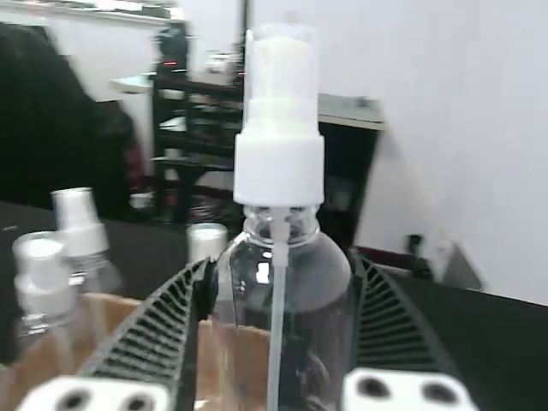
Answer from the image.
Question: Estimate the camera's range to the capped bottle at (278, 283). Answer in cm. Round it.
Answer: 11 centimeters

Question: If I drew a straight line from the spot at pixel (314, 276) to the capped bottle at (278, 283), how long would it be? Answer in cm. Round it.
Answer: 1 centimeter

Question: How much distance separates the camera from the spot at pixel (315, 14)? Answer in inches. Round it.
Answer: 61 inches

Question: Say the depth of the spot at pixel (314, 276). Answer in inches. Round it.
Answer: 4 inches

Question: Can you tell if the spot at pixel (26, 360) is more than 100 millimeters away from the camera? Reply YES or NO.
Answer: YES

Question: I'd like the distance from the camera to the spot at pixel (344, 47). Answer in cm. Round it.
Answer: 154 centimeters

